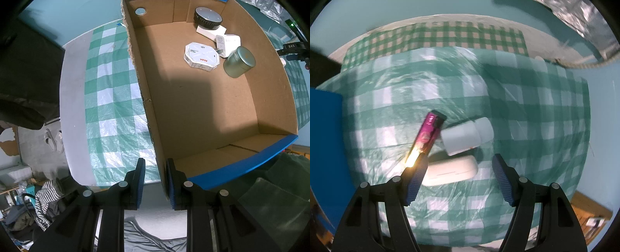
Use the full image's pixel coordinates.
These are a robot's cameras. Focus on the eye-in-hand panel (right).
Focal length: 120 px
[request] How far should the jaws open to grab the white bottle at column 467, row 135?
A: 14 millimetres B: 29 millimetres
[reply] B
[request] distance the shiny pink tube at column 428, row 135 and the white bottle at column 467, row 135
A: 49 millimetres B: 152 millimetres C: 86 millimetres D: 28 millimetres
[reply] A
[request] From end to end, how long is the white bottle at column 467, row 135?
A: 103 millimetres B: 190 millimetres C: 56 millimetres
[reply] C
